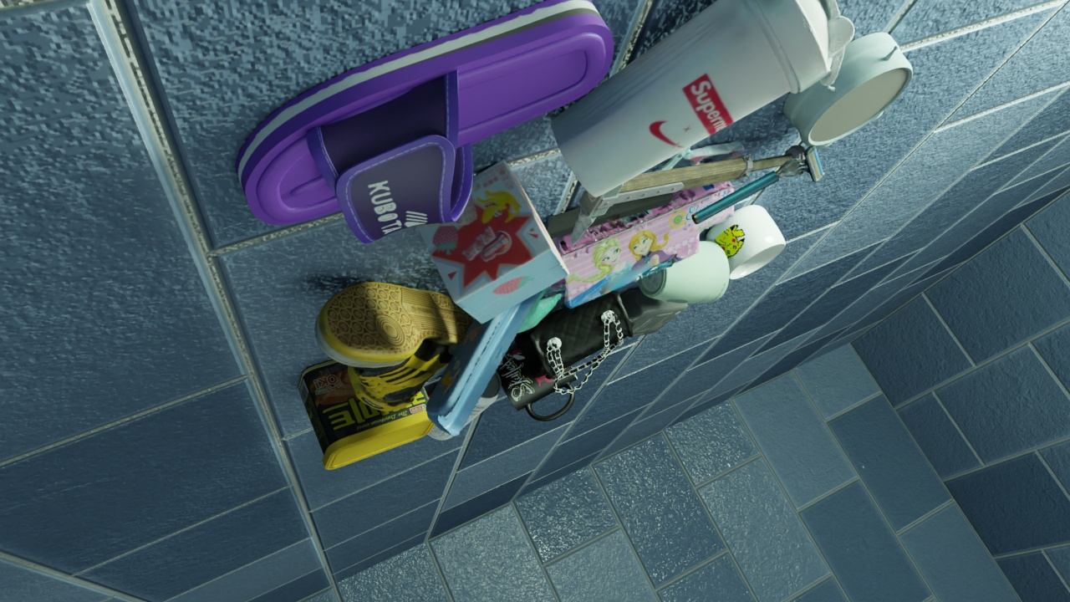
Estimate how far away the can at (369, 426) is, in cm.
87.0
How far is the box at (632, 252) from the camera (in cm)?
86.8
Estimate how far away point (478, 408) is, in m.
1.061
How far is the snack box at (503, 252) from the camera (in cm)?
65.8
